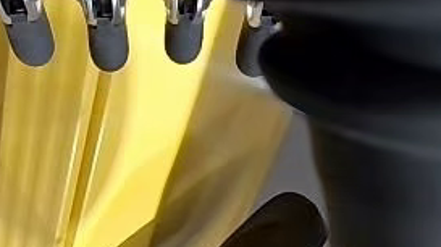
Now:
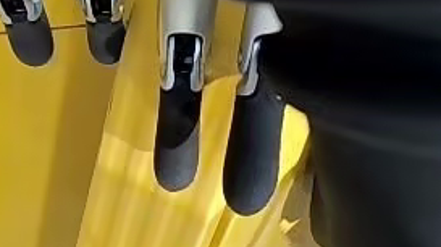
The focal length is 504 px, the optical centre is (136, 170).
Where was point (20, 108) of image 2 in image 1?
out of view
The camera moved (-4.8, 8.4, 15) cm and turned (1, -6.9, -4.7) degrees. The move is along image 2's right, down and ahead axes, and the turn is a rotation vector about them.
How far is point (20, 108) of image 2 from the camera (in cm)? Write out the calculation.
Same point in image 1: out of view, so can't triangulate
Estimated depth ≈ 59.3 cm
